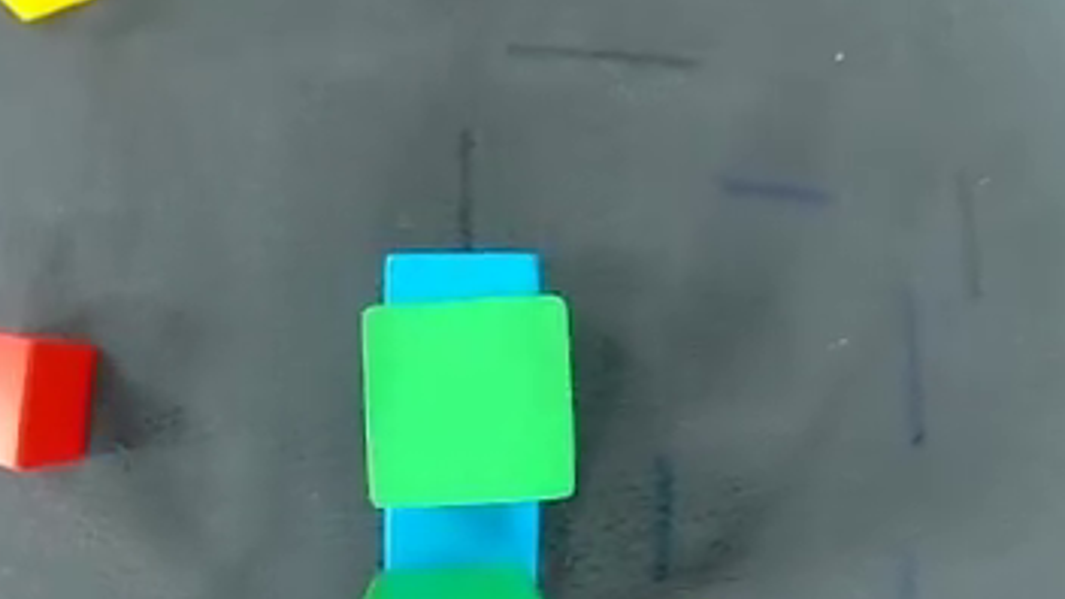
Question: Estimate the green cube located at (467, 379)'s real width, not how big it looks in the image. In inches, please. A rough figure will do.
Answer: 1 in

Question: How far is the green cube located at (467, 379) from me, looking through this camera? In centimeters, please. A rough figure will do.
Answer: 9 cm

